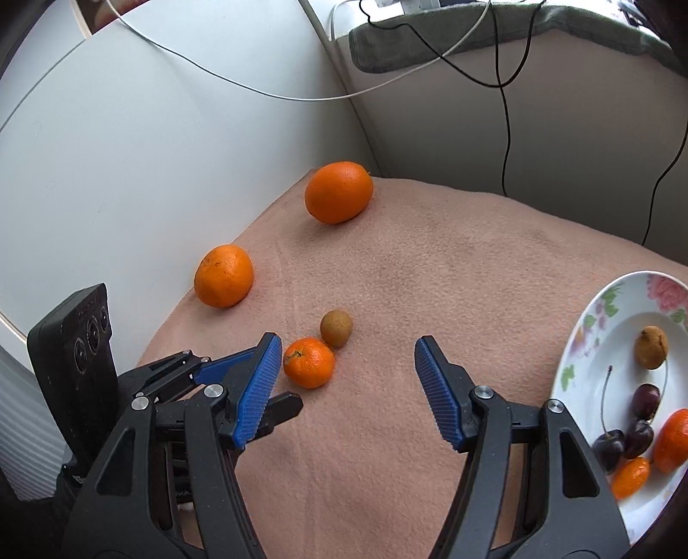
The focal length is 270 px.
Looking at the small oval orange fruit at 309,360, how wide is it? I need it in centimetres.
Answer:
3.7 cm.
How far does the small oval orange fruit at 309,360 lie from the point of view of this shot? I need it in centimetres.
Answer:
17.0 cm.
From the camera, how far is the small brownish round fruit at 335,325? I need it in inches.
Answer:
7.4 in.
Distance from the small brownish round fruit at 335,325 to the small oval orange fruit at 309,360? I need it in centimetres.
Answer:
3.3 cm.
